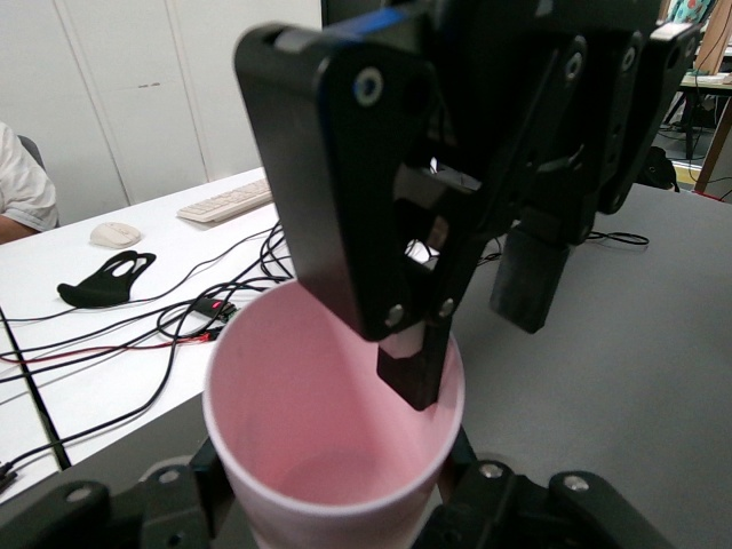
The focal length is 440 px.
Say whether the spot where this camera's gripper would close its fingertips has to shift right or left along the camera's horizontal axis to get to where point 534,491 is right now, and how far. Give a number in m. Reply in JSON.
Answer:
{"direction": "right", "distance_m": 0.053}

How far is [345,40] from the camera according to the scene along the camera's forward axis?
70 millimetres

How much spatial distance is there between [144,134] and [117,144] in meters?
0.13

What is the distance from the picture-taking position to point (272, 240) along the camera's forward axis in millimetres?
876

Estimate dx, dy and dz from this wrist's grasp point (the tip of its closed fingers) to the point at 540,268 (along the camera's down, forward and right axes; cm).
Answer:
(-6.7, 0.4, 7.5)

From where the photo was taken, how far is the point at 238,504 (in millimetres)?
411

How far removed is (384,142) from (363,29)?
20 mm

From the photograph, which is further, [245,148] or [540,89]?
[245,148]

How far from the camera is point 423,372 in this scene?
0.12m

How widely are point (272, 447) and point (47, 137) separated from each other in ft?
6.88

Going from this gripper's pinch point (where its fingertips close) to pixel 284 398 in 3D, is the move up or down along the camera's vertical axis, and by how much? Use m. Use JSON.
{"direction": "up", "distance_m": 0.022}

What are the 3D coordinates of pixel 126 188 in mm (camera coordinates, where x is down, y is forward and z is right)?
(-417, 2009, -1110)

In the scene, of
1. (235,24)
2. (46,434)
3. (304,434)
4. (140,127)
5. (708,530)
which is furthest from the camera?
(235,24)

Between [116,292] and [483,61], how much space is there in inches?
31.09

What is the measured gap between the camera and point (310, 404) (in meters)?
0.16

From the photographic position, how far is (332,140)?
0.244 feet

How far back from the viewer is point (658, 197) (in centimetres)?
97.1

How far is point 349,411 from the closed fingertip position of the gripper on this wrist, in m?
0.01

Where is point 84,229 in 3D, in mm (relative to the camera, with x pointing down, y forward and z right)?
(-110, 967, -628)

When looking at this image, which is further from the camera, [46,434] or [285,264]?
[285,264]

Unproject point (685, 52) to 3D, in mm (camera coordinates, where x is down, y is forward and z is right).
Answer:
(-65, 126, 91)

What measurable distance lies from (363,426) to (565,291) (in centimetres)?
59.7

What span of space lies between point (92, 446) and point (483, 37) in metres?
0.56

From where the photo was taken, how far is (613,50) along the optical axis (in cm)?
10.7

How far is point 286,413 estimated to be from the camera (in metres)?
0.15

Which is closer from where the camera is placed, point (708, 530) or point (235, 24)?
point (708, 530)

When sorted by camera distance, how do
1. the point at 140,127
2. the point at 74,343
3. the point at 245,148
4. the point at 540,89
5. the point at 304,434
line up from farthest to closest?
the point at 245,148 > the point at 140,127 > the point at 74,343 > the point at 304,434 > the point at 540,89
